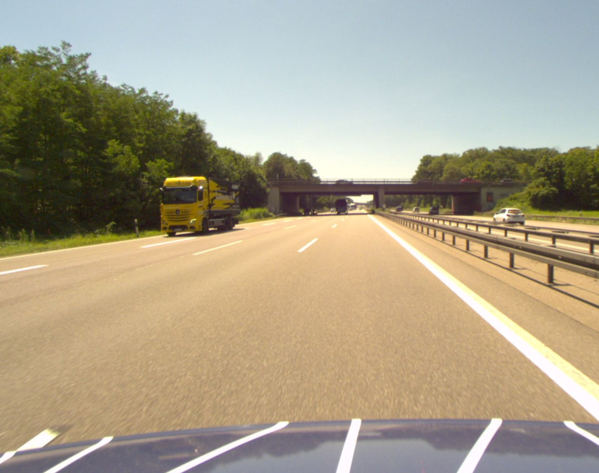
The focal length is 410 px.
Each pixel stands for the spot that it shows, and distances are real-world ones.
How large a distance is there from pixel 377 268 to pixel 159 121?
37.7 m

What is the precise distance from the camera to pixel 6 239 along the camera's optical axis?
83.7 feet

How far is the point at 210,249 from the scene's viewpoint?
723 inches

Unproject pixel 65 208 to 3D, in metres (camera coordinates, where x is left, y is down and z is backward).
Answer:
(17.75, -2.30, -34.98)

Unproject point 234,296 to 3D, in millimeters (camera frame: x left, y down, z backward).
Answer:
(1189, 1146, -8344)

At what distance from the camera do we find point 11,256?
19914 mm

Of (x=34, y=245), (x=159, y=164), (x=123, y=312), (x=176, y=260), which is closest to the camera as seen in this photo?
(x=123, y=312)

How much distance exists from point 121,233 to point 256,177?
152 feet

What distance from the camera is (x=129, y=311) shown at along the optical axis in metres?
7.60

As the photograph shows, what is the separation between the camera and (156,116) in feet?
136

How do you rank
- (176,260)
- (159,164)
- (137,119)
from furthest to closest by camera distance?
(137,119)
(159,164)
(176,260)

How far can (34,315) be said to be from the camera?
7737 mm

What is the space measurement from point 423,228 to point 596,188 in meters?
65.8

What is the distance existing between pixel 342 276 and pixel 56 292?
6.25m

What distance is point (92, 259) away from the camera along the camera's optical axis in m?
16.7

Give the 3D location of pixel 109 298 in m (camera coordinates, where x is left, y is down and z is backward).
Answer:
(3.69, 1.21, -8.98)

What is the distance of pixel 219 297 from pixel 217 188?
78.3ft

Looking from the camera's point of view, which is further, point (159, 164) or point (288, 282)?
point (159, 164)

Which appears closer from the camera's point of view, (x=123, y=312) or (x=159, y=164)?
(x=123, y=312)

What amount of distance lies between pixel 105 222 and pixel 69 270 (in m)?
21.9

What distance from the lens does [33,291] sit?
33.5 ft

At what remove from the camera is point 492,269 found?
995 cm
